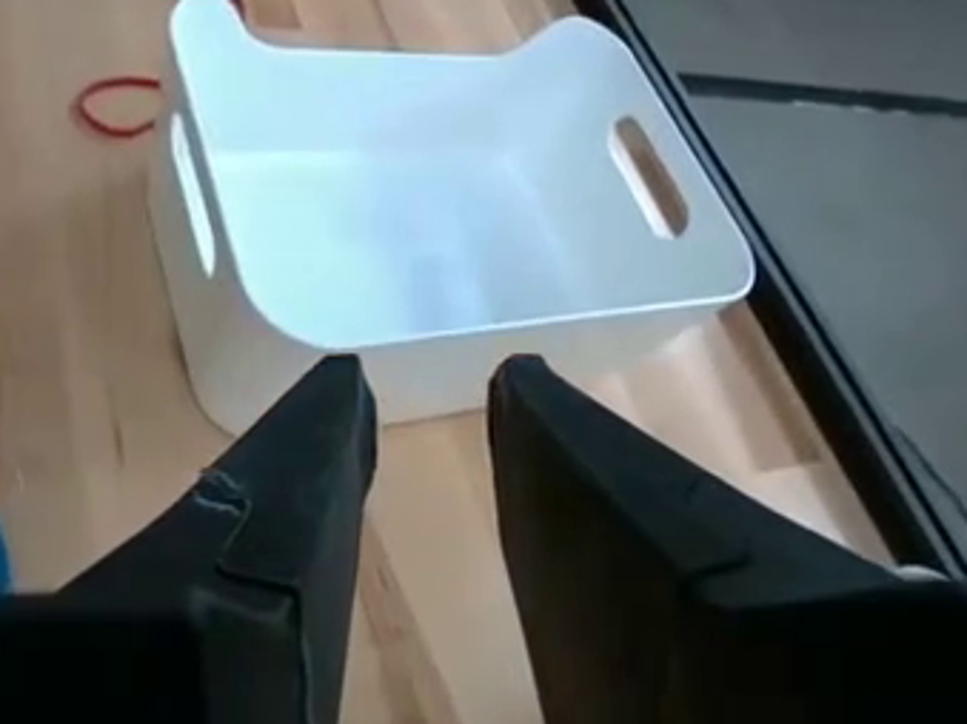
- measured fingertip distance to the white basket at 429,226 (centimetres): 29
